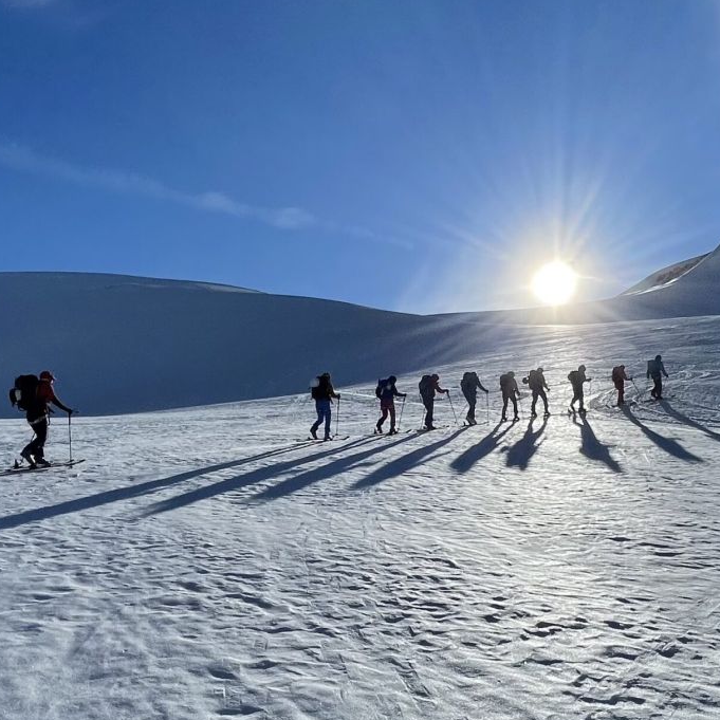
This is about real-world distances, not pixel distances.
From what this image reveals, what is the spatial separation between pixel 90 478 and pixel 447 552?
6.58 m

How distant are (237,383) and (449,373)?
16.6 meters

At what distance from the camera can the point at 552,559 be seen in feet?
17.5

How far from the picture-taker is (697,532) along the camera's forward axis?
5983mm

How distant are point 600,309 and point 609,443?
166 feet

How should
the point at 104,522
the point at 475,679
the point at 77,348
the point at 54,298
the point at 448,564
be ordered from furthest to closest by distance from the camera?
the point at 54,298 > the point at 77,348 > the point at 104,522 > the point at 448,564 > the point at 475,679

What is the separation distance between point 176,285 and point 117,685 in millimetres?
72373

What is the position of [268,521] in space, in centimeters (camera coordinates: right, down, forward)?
(-107, 190, 677)

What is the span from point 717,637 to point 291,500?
17.4 ft

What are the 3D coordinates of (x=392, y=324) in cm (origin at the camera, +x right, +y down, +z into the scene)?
(317, -340, 5586)

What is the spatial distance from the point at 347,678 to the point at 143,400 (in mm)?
38547

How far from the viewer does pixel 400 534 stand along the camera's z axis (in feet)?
20.5

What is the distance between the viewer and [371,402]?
24.9m

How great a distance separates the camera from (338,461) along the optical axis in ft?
36.8

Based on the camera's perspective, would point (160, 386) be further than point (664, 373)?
Yes

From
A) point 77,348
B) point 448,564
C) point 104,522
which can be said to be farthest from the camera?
point 77,348

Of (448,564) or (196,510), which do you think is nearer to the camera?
(448,564)

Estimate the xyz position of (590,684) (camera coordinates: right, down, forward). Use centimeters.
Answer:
(133, 187, 326)

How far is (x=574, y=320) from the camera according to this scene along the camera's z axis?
52080 millimetres

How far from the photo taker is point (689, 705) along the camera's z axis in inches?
119

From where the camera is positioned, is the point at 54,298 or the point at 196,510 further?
the point at 54,298

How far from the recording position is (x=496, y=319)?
173ft

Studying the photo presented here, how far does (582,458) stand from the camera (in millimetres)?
10936
